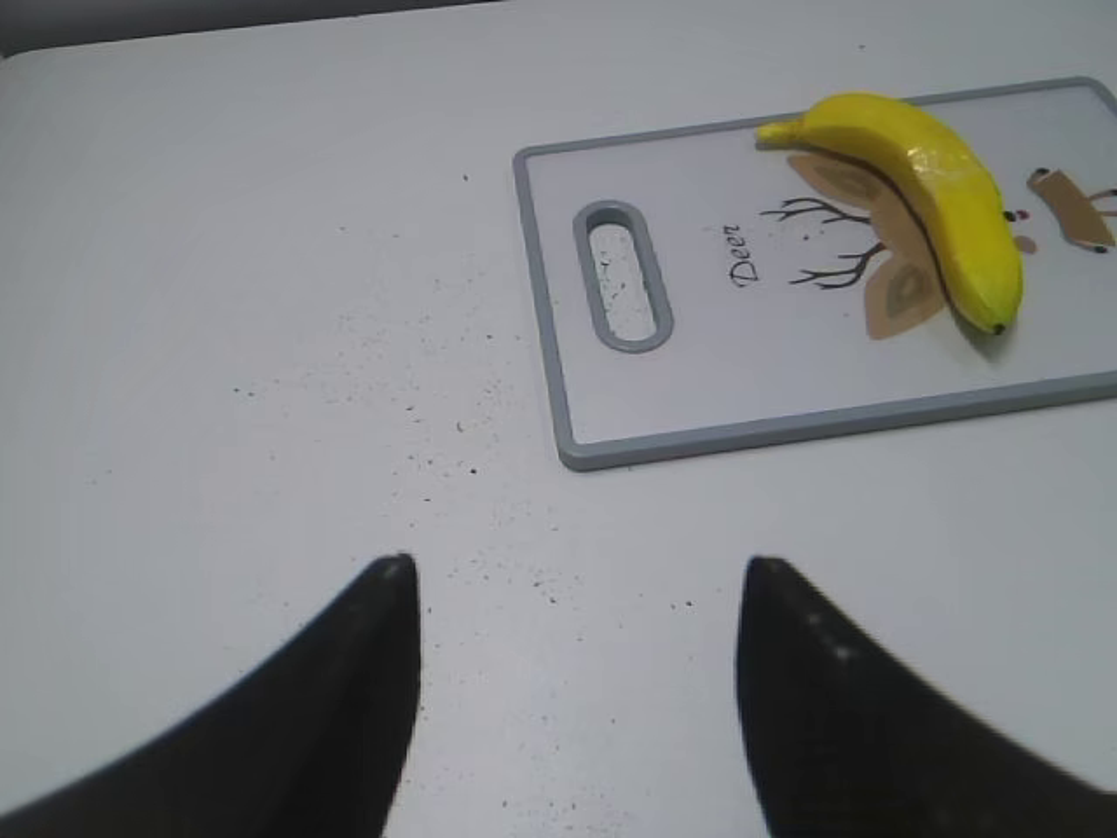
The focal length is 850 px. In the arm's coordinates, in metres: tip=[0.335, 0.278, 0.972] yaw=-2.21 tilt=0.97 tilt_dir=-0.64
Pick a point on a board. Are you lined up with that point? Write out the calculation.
Board: pixel (698, 376)
Spot straight below the gripper: below the image
Gap right in the image ≈ 0.062 m
Gap up in the image ≈ 0.201 m
Image right, in the arm's axes = (cos(yaw), sin(yaw)) = (cos(-2.21), sin(-2.21)) = (-0.597, -0.803)
Image up, in the arm's axes = (-sin(yaw), cos(yaw)) = (0.803, -0.597)
Move = gap right × image right + gap up × image up = 0.062 × (-0.597, -0.803) + 0.201 × (0.803, -0.597) = (0.124, -0.170) m
Goal = tip + move = (0.335, 0.278) + (0.124, -0.170) = (0.459, 0.108) m
Length of the move = √(0.124² + (-0.170)²) = 0.210 m
Lined up (within 0.02 m)? 0.210 ≥ 0.02, so no
